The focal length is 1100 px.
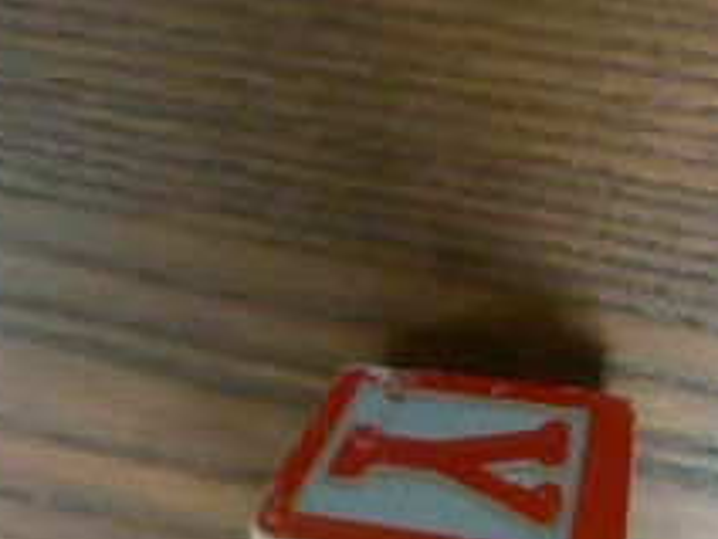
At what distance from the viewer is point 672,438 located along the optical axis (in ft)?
0.37

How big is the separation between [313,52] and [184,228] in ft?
0.08

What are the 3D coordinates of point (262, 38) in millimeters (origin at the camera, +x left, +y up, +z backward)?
(9, 23, -109)

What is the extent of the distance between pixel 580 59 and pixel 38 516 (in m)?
0.08

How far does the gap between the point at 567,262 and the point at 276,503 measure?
3.9 centimetres

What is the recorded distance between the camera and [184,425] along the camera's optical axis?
0.12 m

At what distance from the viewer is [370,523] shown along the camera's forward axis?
88 mm

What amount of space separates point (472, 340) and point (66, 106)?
48 mm

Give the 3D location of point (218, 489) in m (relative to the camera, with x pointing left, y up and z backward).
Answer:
(0.016, -0.025, -0.125)

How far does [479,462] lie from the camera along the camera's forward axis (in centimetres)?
9.5

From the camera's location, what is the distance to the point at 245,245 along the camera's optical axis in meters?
0.12

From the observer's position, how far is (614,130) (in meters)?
0.10

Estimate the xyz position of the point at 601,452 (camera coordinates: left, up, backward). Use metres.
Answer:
(-0.021, -0.016, -0.095)

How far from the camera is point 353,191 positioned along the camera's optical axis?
11.1 cm

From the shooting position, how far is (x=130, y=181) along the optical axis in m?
0.12

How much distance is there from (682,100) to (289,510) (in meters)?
0.05

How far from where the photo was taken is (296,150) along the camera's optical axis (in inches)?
4.39
